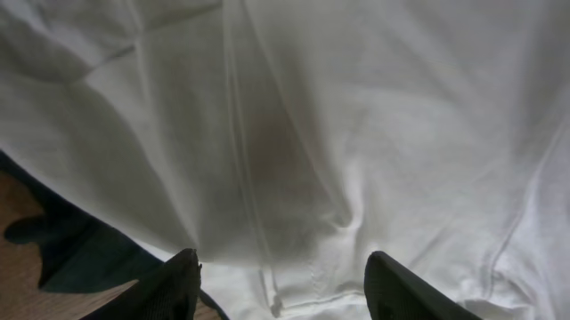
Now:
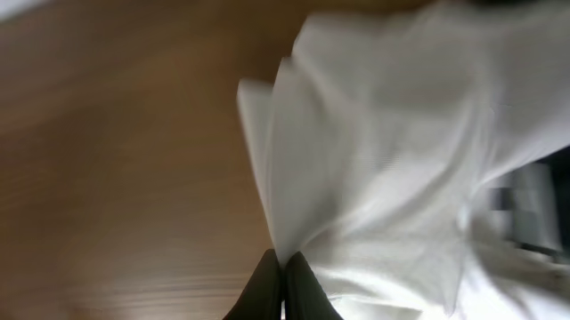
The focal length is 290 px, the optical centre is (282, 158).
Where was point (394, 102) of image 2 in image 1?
out of view
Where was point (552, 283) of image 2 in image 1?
out of view
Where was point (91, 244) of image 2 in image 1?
out of view
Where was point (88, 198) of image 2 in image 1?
out of view
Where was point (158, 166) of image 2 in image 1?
out of view
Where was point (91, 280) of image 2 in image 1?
out of view
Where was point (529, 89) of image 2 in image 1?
out of view
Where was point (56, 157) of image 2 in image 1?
out of view
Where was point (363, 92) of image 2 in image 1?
out of view
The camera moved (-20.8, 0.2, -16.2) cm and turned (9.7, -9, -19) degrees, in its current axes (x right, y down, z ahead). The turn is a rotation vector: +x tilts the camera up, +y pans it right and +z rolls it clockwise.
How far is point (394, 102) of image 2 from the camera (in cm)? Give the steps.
In image 1: out of view, so can't triangulate
Depth ≈ 23.8 cm
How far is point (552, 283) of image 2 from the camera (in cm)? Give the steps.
In image 1: out of view, so can't triangulate
Depth ≈ 24.4 cm
